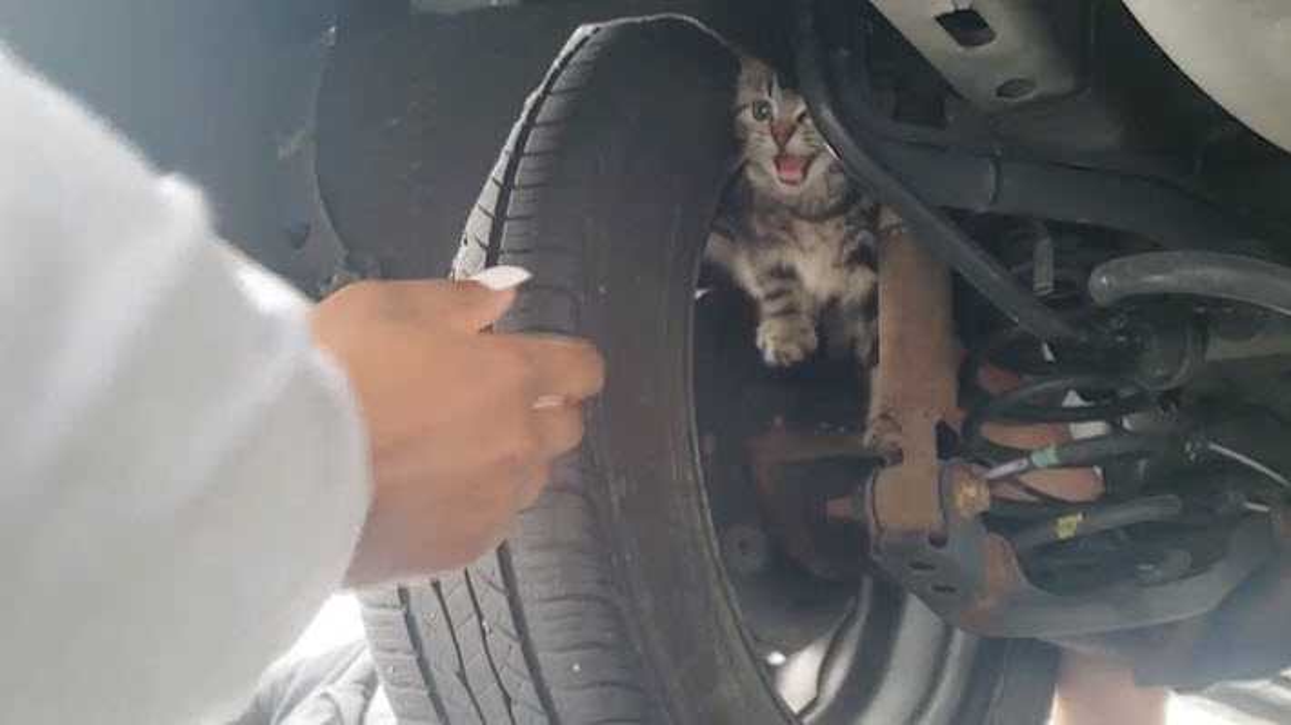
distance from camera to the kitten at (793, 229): 145.4 centimeters.
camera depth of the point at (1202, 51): 106.8 centimeters.
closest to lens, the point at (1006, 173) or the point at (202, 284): The point at (202, 284).
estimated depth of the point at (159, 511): 79.1 centimeters.
